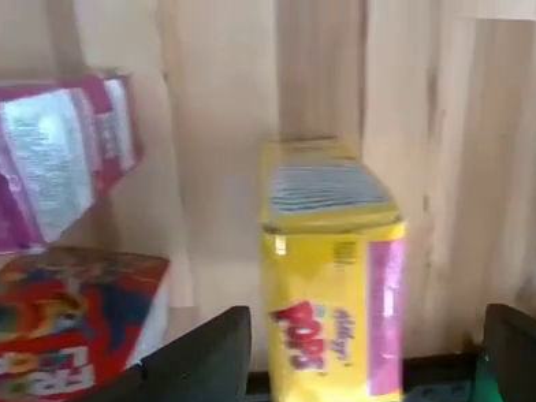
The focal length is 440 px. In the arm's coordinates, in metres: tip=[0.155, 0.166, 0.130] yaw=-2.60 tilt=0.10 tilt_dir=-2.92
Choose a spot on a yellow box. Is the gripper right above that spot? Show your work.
Yellow box: at (326, 274)
Spot straight below the gripper: (360, 286)
Offset right in the picture ~ -0.009 m
Offset up in the picture ~ 0.004 m
Picture right, in the arm's axes = (cos(yaw), sin(yaw)) = (cos(-2.60), sin(-2.60)) = (-0.857, -0.516)
Picture up, in the arm's axes = (-sin(yaw), cos(yaw)) = (0.516, -0.857)
Move = offset right * picture right + offset up * picture up = -0.009 * (-0.857, -0.516) + 0.004 * (0.516, -0.857) = (0.010, 0.001) m
New position = tip + move = (0.155, 0.166) + (0.010, 0.001) = (0.165, 0.167) m
Length of the move = sqrt(0.010**2 + 0.001**2) = 0.010 m
Lined up (within 0.02 m)? 0.010 < 0.02, so yes
